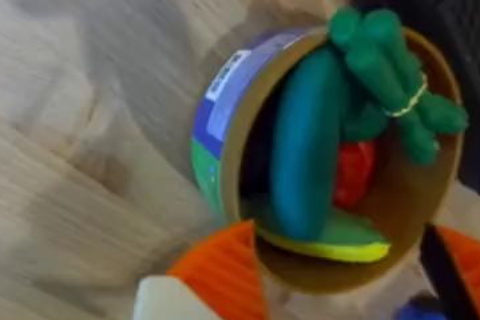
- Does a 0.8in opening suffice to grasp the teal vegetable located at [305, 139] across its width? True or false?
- False.
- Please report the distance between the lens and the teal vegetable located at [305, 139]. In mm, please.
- Roughly 219mm.
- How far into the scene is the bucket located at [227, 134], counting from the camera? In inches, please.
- Roughly 8.8in.
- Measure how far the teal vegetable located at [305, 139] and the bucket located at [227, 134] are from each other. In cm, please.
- Roughly 3.5cm.
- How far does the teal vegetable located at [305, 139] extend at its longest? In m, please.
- Roughly 0.091m.
